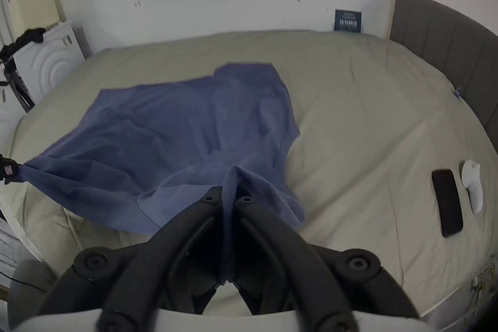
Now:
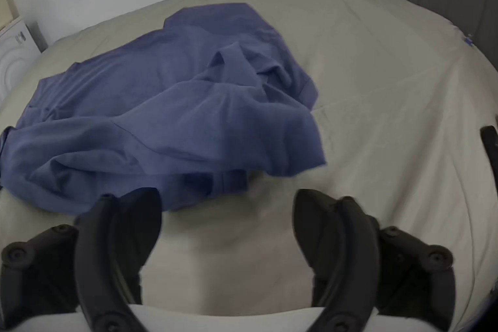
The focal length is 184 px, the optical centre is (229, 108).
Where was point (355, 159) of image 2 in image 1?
[316, 174]
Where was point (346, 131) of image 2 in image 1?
[315, 160]
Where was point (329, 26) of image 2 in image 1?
[328, 87]
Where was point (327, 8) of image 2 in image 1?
[333, 68]
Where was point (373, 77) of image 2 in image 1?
[345, 130]
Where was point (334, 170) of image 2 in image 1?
[303, 177]
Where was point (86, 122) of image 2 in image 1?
[163, 135]
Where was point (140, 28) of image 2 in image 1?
[190, 65]
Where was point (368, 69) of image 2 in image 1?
[344, 123]
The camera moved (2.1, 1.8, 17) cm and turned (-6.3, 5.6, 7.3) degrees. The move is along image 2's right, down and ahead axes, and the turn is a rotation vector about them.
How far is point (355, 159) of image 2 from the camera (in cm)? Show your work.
Same point in image 1: (316, 174)
Lens distortion: too large to triangulate
Depth by eye ≈ 13.4 cm
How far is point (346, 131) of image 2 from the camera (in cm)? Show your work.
Same point in image 1: (315, 160)
Lens distortion: too large to triangulate
Depth by eye ≈ 15.4 cm
